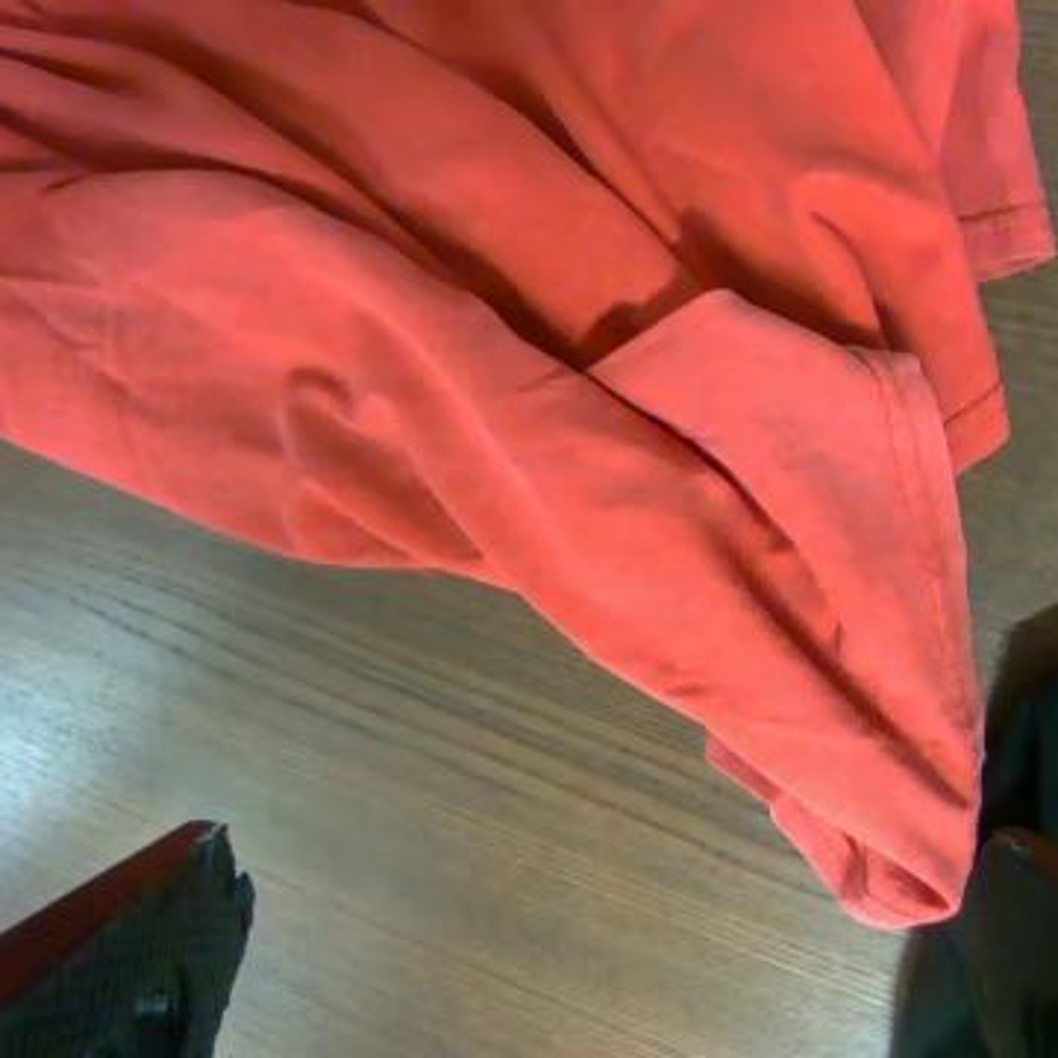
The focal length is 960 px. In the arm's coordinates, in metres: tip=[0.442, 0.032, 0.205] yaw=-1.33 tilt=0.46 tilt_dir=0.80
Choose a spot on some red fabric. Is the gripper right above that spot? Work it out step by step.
Red fabric: pixel (445, 280)
Spot straight below the gripper: (757, 645)
Gap right in the image ~ -0.094 m
Gap up in the image ~ 0.098 m
Image right, in the arm's axes = (cos(yaw), sin(yaw)) = (cos(-1.33), sin(-1.33)) = (0.238, -0.971)
Image up, in the arm's axes = (-sin(yaw), cos(yaw)) = (0.971, 0.238)
Move = gap right * image right + gap up * image up = -0.094 * (0.238, -0.971) + 0.098 * (0.971, 0.238) = (0.073, 0.115) m
Goal = tip + move = (0.442, 0.032) + (0.073, 0.115) = (0.515, 0.147) m
Distance to move = sqrt(0.073**2 + 0.115**2) = 0.136 m
Lined up (within 0.02 m)? 0.136 >= 0.02, so no
